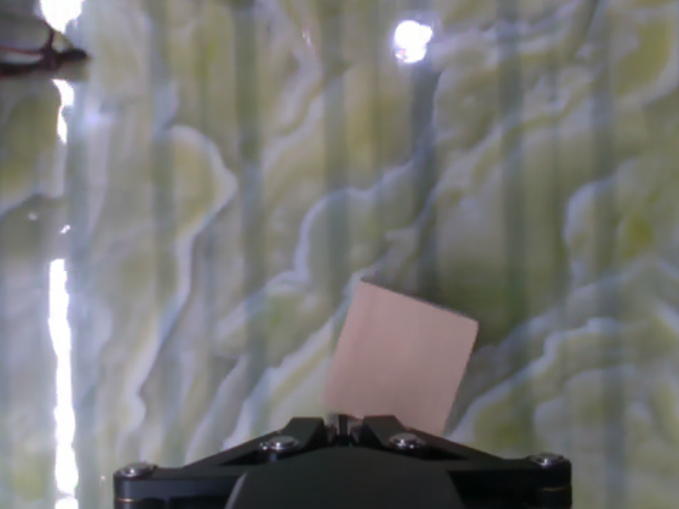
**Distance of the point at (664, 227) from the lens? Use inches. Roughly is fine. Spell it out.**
Eleven inches.

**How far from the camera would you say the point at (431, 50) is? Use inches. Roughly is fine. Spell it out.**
Eleven inches.

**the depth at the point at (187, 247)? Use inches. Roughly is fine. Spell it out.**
Twelve inches.

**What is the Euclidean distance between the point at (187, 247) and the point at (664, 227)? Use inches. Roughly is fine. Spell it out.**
Eight inches.

